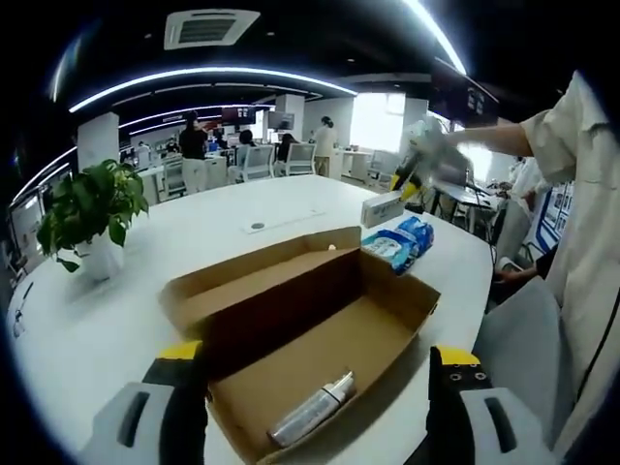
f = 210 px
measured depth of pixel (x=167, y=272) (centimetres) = 36
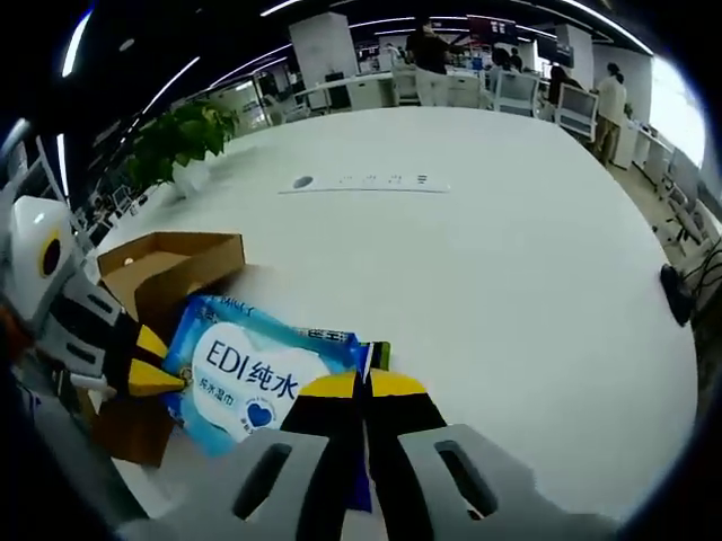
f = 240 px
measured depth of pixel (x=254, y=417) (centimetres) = 11
